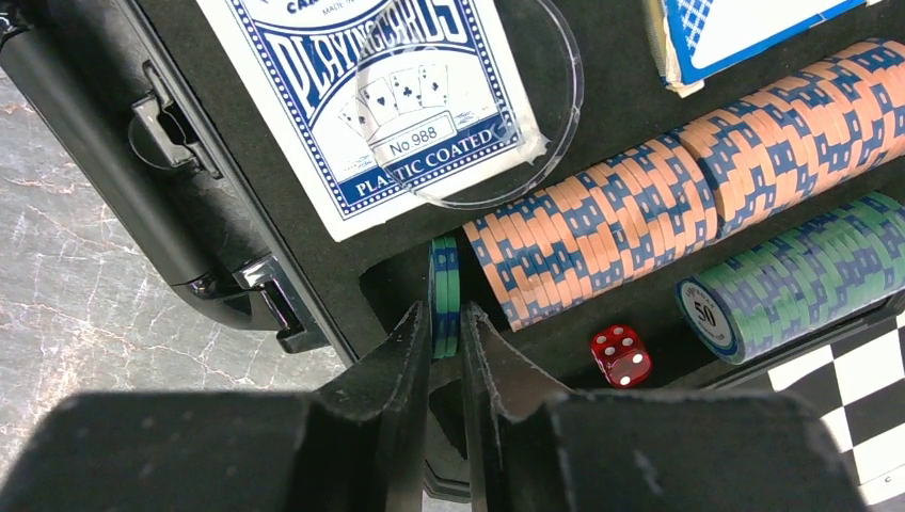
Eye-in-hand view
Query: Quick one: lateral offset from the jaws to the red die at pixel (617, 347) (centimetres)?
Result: About 6.7 cm to the right.
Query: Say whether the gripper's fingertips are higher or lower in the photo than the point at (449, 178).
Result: In the photo, the gripper's fingertips appear lower than the point at (449, 178).
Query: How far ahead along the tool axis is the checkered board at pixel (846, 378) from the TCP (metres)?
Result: 0.029 m in the pointing direction.
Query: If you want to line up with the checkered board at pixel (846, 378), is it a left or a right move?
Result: Hmm, right.
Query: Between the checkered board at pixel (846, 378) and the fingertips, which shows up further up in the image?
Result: The fingertips are further up in the image.
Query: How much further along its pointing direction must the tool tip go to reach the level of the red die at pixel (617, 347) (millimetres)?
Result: That'd be 5 mm.
